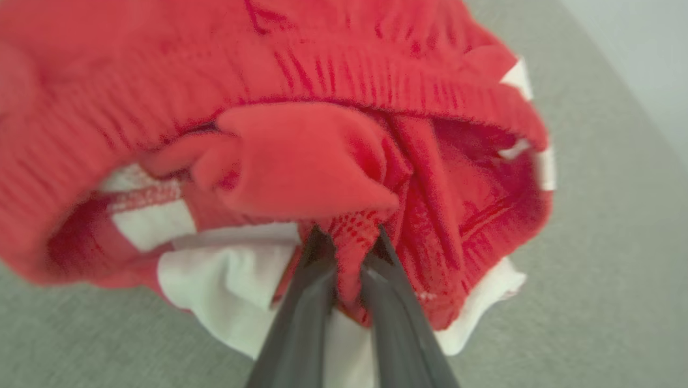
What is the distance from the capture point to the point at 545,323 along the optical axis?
0.154m

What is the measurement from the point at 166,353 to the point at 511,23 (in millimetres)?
272

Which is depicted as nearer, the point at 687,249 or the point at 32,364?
the point at 32,364

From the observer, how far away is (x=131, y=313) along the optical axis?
9.8cm

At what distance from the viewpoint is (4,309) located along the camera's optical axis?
0.087 metres

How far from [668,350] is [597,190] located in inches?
4.45

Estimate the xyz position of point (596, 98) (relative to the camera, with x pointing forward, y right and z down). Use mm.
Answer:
(239, 192, -73)

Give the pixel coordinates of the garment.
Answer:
[285, 78]

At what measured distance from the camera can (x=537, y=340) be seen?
0.149m

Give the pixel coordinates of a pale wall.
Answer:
(670,58)

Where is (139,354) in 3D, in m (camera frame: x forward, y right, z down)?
(0.096, -0.066, 0.052)

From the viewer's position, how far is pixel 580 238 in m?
0.180

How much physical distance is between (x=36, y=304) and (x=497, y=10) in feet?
0.938

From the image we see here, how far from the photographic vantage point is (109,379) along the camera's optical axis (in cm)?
9.2

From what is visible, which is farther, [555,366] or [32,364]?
[555,366]

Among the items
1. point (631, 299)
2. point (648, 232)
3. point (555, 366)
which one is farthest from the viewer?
point (648, 232)

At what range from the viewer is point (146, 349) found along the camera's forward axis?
0.319 feet

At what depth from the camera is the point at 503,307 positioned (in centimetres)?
14.6

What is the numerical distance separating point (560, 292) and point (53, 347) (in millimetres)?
217
